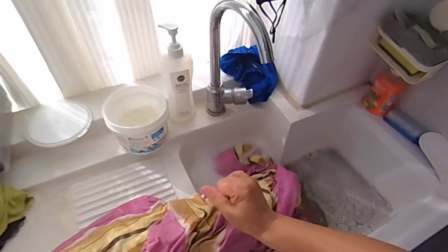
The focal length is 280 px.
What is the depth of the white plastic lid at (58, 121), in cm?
60.8
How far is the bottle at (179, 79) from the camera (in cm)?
61.3
